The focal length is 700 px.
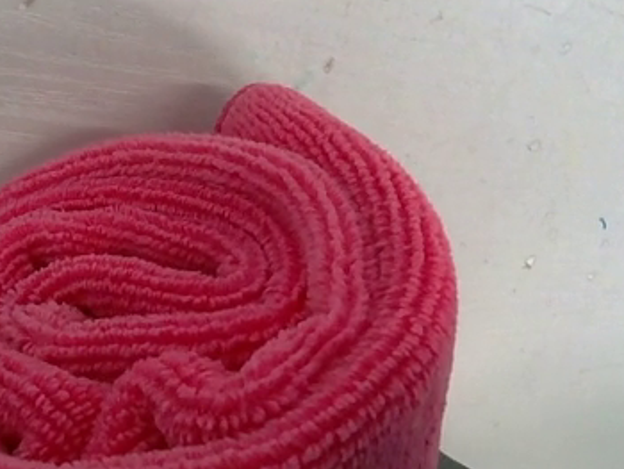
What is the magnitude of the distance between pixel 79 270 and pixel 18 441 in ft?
0.079

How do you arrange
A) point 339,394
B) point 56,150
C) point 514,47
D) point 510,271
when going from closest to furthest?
1. point 339,394
2. point 56,150
3. point 514,47
4. point 510,271

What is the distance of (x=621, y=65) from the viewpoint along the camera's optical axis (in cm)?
20.1

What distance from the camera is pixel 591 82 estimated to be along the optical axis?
0.196 metres

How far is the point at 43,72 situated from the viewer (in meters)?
0.118

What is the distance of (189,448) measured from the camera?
67mm

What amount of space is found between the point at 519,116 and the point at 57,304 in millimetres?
136

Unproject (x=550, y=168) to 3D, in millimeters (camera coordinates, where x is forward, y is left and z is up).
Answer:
(199, -66, 18)

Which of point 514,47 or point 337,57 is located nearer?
point 337,57

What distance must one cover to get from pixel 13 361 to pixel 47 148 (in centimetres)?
5.4

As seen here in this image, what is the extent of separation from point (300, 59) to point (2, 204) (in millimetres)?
69

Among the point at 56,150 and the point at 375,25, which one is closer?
the point at 56,150

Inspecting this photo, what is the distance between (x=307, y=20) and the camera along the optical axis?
5.63 inches

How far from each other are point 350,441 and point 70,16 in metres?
0.088

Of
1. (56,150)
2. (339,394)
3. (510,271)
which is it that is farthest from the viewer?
(510,271)

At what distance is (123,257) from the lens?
0.303ft

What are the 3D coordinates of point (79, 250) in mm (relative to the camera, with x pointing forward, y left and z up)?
(94, 32, -2)

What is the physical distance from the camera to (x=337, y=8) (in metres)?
0.146

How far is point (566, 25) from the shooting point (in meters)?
0.184

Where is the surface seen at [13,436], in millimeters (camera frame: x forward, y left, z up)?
(74, 33, -22)

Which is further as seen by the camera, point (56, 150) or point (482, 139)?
point (482, 139)

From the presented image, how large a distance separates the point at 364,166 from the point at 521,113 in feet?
0.339

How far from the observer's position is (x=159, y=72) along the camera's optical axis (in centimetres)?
12.9
